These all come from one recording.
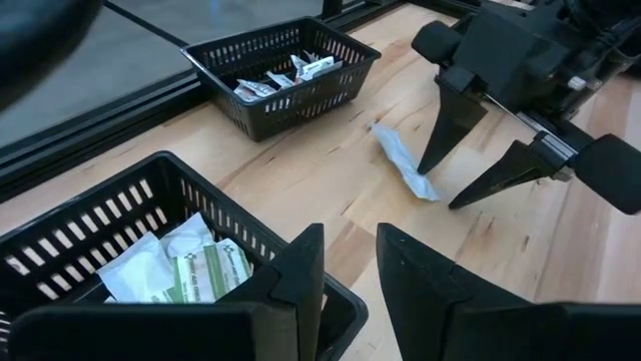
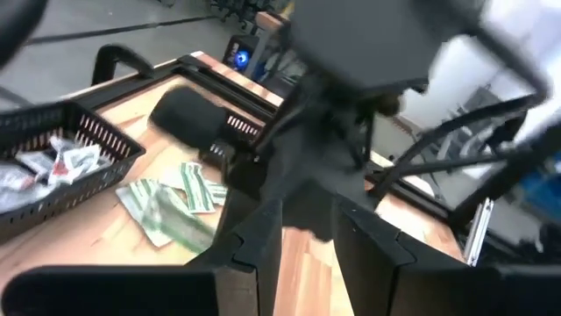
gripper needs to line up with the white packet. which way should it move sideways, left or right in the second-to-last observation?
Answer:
Right.
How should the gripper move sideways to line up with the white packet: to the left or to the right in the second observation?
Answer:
Left.
